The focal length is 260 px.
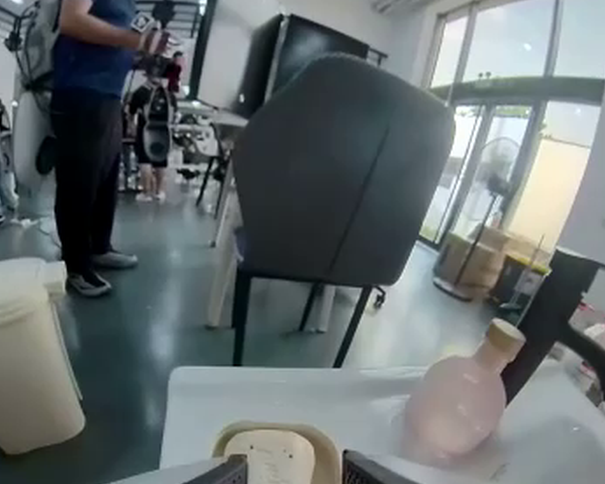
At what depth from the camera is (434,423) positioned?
0.167 metres

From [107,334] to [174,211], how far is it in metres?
2.047

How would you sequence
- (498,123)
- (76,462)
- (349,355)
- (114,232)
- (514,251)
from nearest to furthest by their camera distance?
(76,462)
(349,355)
(114,232)
(514,251)
(498,123)

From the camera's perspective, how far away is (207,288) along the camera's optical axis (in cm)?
128.3

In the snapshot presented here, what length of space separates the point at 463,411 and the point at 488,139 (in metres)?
4.402

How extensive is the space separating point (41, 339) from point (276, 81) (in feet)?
3.504

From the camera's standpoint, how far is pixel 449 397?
6.72 inches

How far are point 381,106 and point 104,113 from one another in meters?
1.008

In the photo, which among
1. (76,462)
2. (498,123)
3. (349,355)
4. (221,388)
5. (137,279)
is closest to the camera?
(221,388)

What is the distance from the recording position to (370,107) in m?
0.433

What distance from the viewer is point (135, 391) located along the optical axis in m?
0.604

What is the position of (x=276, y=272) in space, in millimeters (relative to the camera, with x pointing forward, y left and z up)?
(554, 55, -63)

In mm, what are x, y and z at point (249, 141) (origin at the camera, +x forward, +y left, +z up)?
(469, 88, 178)

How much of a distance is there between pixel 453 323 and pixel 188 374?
6.169 ft

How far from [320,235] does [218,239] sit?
1.518m

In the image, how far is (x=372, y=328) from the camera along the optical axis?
1.311 m

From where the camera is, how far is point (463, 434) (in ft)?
0.513

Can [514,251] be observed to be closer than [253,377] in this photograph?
No

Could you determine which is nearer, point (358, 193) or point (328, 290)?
point (358, 193)

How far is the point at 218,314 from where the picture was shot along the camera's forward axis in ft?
3.255

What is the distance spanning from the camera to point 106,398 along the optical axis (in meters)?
0.545

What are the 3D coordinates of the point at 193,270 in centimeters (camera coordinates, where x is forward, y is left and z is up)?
(144.1, 61.5, -14.4)

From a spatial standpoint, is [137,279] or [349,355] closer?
[349,355]
